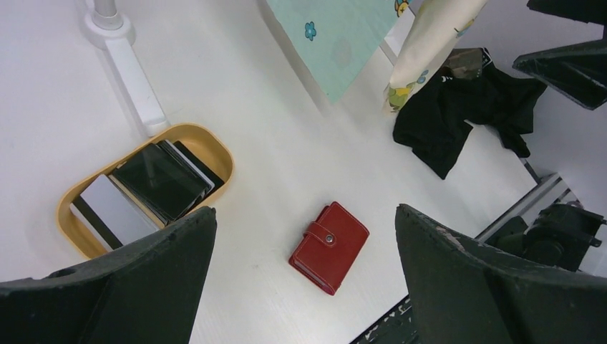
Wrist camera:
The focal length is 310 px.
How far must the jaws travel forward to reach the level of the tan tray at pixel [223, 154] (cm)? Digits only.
20.0

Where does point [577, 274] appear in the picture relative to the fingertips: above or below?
below

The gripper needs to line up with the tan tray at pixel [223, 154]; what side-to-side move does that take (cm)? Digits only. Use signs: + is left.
10.9

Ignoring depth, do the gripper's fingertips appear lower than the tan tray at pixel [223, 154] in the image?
yes

